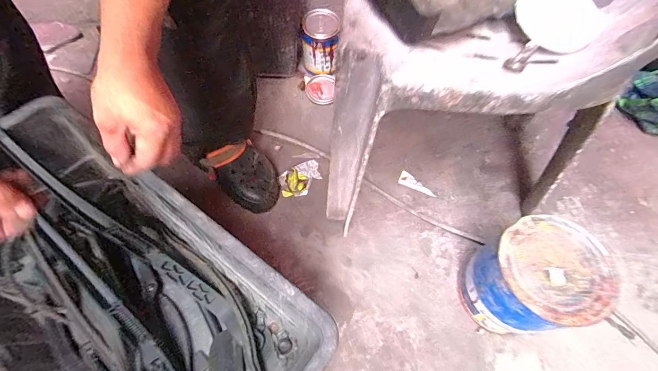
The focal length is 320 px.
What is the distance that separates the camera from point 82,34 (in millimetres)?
944

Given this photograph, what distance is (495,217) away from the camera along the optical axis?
2.477 ft

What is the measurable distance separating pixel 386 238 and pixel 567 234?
328 millimetres

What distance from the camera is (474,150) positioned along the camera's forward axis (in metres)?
0.856

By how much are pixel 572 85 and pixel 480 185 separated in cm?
47.2

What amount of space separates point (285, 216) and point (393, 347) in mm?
343

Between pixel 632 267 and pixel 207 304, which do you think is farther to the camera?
pixel 632 267

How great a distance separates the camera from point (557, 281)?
48.8cm

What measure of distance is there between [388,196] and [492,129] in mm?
365

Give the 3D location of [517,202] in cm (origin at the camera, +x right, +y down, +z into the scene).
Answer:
(45.5, 4.0, 77.1)

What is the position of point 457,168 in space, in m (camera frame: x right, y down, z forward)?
(0.332, -0.045, 0.830)

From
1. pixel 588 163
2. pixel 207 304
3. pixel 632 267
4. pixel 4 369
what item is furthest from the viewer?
pixel 588 163

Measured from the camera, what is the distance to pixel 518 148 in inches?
33.18

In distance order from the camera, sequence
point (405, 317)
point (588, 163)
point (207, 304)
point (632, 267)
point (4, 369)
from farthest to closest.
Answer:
point (588, 163) > point (632, 267) > point (405, 317) > point (207, 304) > point (4, 369)

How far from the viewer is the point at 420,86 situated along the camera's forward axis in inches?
14.69

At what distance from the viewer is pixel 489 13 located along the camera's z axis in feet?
1.509

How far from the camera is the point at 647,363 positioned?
2.011 feet

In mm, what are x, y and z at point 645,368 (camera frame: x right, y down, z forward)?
(601, 347, 609)

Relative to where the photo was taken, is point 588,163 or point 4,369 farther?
point 588,163

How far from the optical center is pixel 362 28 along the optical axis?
0.418 m

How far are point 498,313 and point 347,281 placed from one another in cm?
27.5

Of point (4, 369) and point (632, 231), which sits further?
point (632, 231)

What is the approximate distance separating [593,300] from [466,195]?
0.349 m
